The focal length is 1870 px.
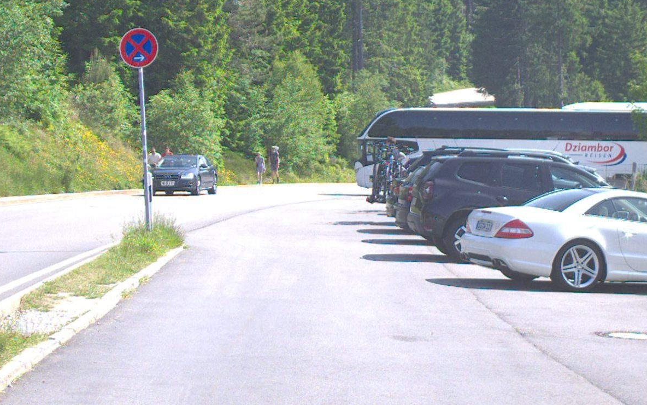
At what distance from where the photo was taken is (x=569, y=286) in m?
24.1

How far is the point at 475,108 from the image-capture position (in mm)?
72024

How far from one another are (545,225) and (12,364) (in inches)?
454

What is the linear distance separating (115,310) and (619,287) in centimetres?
861

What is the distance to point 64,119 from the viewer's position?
76.0m

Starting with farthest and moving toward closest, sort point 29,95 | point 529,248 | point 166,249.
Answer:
1. point 29,95
2. point 166,249
3. point 529,248

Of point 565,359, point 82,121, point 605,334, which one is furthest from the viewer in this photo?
point 82,121

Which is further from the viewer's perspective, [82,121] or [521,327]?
[82,121]

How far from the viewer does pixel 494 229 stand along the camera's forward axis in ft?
78.5

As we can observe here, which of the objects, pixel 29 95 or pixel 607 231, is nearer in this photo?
pixel 607 231

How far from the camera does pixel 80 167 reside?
69435 mm

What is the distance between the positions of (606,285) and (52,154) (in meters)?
47.7

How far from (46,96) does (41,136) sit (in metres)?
4.80

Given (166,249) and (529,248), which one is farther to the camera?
(166,249)

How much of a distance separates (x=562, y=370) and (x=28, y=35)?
59299 millimetres

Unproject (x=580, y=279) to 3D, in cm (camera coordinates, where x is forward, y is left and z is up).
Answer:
(2336, -319, -96)

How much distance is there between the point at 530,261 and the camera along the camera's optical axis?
76.1 feet

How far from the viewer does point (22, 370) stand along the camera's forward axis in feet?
41.9

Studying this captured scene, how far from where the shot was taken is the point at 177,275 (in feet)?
77.4

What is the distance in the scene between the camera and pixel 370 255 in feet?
92.5

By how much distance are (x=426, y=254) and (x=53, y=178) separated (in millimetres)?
38071

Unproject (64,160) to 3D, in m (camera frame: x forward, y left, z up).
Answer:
(70.62, 9.78, 1.57)

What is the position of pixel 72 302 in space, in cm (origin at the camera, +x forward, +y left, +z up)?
(1871, 252, -100)
